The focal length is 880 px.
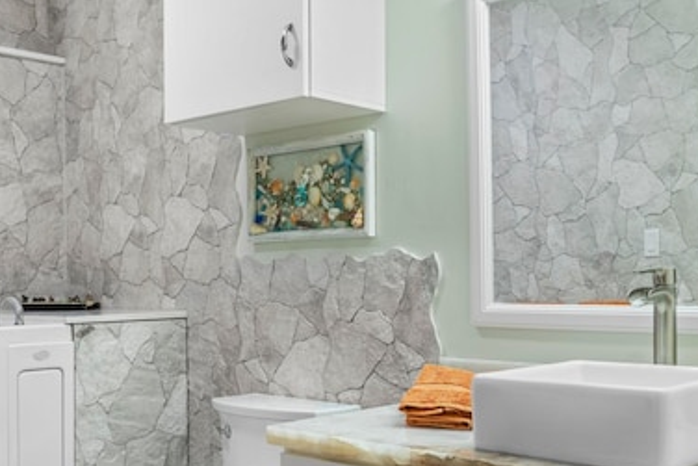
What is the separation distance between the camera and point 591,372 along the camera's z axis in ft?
5.79

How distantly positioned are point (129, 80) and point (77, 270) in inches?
30.3

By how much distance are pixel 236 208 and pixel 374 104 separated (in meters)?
0.70

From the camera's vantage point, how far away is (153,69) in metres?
3.21

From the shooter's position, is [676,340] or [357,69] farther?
[357,69]

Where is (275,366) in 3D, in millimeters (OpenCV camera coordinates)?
(-220, 406, 2658)

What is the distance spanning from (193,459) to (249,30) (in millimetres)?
1463

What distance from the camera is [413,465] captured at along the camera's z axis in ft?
5.00

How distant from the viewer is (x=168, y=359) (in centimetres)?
294

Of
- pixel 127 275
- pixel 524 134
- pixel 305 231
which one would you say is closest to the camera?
pixel 524 134

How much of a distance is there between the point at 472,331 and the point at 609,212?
465 mm

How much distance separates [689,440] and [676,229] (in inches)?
23.4

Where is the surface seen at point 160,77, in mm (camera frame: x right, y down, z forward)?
(-661, -548, 3179)

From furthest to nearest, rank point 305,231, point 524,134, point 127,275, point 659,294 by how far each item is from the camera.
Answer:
1. point 127,275
2. point 305,231
3. point 524,134
4. point 659,294

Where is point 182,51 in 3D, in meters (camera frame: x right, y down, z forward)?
(-0.46, -0.51, 2.52)

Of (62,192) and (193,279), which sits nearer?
(193,279)

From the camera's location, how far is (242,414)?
2.47 metres

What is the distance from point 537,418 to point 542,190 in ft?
2.42

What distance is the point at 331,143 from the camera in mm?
2492

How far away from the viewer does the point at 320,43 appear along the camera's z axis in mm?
2230

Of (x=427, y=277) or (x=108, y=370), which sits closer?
(x=427, y=277)

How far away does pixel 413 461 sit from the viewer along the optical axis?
153cm

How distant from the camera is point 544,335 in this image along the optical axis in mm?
2001
